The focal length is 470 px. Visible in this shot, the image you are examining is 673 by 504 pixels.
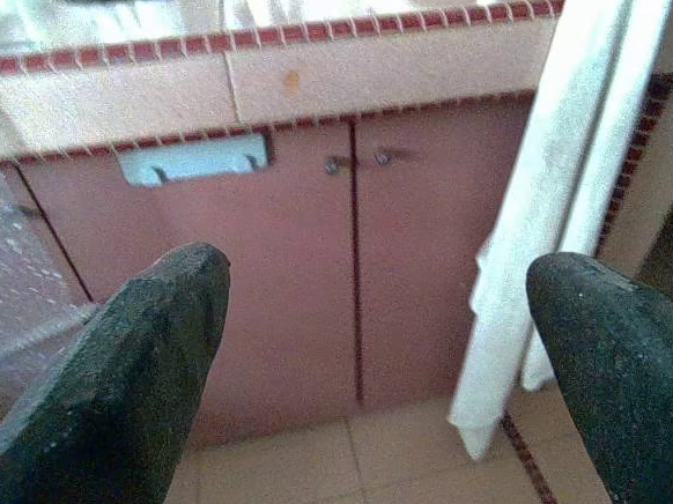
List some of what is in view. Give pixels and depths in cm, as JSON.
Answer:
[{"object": "cabinet doors", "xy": [365, 235], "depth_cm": 57.3}]

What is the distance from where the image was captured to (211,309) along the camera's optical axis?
8.7 centimetres

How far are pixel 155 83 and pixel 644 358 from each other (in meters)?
0.366

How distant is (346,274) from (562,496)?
22.16 inches

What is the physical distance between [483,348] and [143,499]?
1.934ft

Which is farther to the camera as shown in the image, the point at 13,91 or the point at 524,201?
the point at 524,201

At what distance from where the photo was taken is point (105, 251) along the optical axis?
49.4cm

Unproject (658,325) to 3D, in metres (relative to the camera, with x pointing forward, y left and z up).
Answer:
(0.068, -0.048, -0.011)

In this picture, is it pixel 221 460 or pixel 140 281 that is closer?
pixel 140 281

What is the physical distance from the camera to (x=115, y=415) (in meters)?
0.057

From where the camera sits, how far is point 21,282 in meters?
0.439

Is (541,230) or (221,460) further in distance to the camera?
(221,460)

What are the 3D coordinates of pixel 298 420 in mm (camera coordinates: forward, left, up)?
(844, 70, -305)

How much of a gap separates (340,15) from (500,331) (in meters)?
0.411

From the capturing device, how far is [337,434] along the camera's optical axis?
89.0 centimetres

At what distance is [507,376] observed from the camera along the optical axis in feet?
2.069

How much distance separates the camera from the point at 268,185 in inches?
19.32

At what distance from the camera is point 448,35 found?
375 mm
